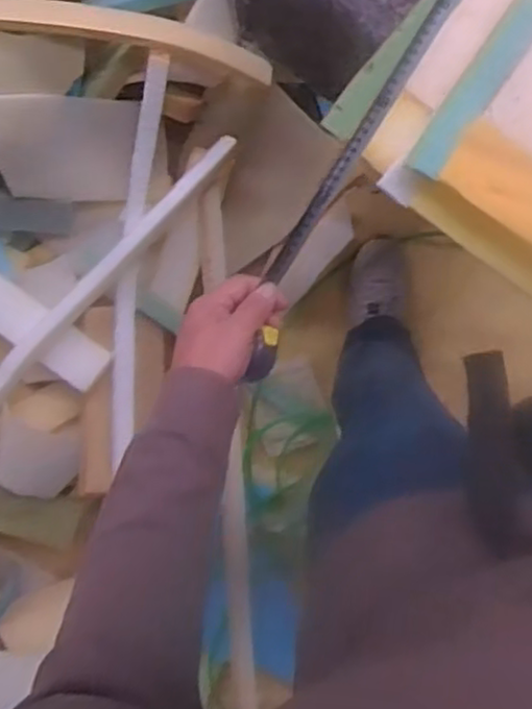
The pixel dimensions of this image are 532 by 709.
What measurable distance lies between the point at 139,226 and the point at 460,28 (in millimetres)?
798

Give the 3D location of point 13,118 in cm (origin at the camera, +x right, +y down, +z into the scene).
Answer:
(-43.7, -40.8, 122.3)

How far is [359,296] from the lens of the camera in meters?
1.42

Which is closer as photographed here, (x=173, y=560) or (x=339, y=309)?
(x=173, y=560)

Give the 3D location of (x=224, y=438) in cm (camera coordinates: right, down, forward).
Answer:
(-3.4, 6.7, 64.3)

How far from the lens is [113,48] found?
122.1 centimetres

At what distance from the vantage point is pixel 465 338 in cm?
140.7

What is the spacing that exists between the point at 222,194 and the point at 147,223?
0.491 ft

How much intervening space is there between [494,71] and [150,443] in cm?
44.1

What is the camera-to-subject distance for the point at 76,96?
126.1 cm

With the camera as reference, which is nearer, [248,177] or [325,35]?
[325,35]

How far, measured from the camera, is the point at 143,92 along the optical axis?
1251 mm

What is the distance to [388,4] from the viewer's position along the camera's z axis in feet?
2.29

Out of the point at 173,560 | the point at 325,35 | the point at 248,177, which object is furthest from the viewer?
the point at 248,177

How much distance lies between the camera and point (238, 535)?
150.7cm

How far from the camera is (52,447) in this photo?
58.56 inches

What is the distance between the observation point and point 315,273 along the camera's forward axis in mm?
1370

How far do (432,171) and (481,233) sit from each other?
0.09 meters

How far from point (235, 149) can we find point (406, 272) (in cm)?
39.8

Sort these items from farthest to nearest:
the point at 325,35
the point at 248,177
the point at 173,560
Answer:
the point at 248,177 > the point at 325,35 > the point at 173,560

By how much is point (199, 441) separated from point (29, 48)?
860 mm

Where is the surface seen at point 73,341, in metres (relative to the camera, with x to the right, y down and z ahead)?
(-0.360, -0.031, 1.399)

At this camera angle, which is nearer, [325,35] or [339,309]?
[325,35]
